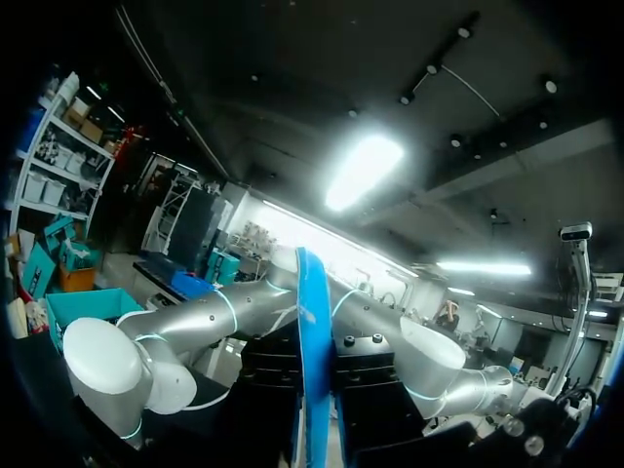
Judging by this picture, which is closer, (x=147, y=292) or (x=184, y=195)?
(x=147, y=292)

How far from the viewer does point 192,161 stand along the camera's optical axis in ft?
11.611

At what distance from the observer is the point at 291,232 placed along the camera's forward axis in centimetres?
469.4

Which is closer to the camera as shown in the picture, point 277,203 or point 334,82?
point 334,82

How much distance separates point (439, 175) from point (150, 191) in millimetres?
4829

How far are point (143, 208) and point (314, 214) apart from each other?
3743 mm

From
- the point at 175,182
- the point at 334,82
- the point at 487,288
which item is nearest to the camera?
the point at 334,82

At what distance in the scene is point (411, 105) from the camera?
1416 mm

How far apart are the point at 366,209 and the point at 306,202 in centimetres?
144.8

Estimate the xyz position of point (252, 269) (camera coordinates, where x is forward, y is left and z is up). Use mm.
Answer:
(4480, 1512, -650)

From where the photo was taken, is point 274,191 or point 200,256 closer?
point 200,256

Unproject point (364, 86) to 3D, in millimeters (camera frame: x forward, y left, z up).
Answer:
(1450, -411, 1403)

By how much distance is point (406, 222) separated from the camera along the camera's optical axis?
360.3cm

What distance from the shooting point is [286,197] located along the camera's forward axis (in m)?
4.548

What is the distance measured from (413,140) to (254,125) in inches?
89.65

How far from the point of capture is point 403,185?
2585 millimetres

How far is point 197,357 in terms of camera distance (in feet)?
4.000

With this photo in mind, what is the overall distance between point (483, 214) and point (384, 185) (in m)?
1.563

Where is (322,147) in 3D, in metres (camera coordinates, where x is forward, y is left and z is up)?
(2.617, -0.047, 1.273)

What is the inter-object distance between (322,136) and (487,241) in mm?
3094

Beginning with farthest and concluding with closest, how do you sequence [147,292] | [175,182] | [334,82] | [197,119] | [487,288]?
[487,288], [175,182], [197,119], [334,82], [147,292]

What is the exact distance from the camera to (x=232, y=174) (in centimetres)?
398.3

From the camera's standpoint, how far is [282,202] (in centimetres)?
451.9
